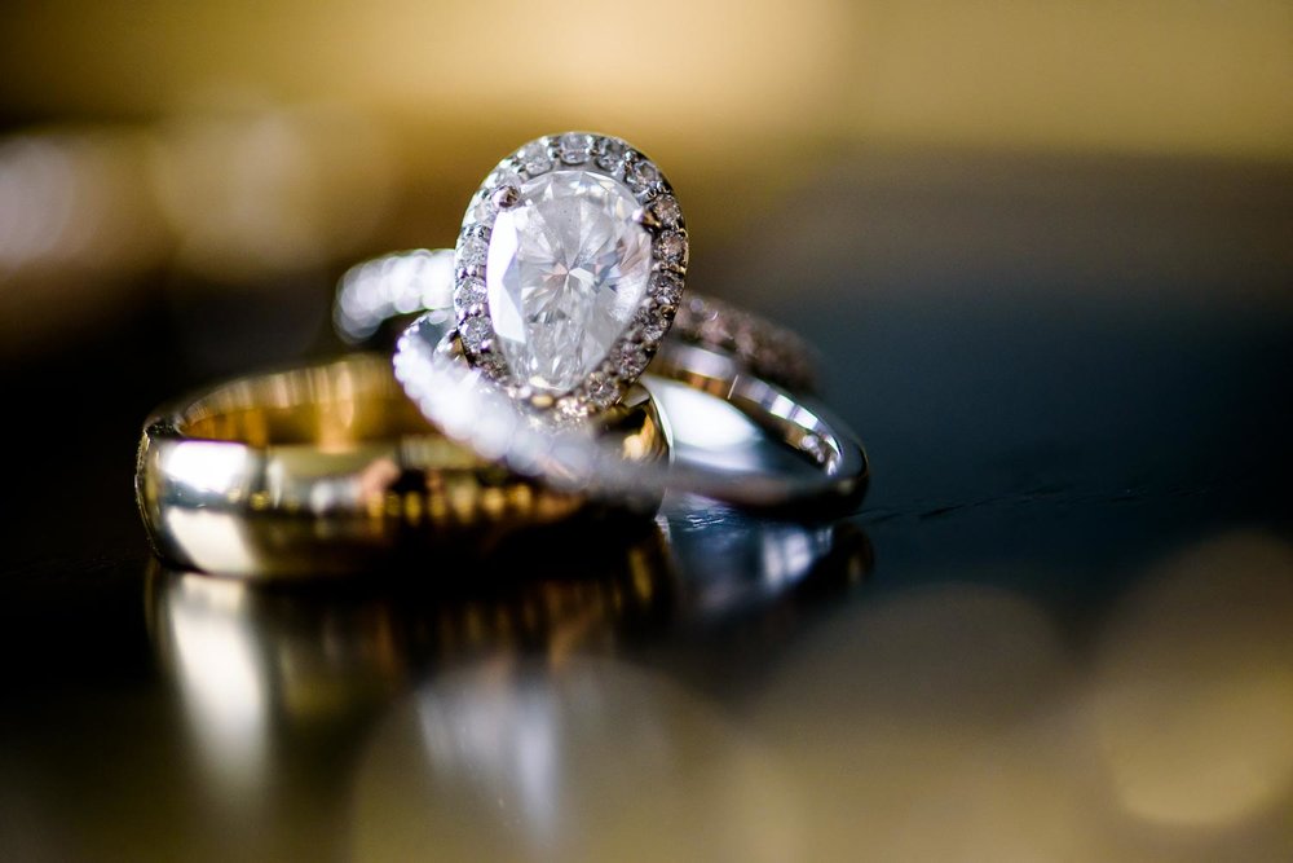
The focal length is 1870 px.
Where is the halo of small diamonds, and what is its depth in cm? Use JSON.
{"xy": [651, 300], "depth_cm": 7.6}
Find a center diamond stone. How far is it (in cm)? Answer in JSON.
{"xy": [564, 274], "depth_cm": 7.6}
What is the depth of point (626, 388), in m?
0.076
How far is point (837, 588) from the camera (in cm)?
7.0
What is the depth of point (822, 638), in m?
0.066
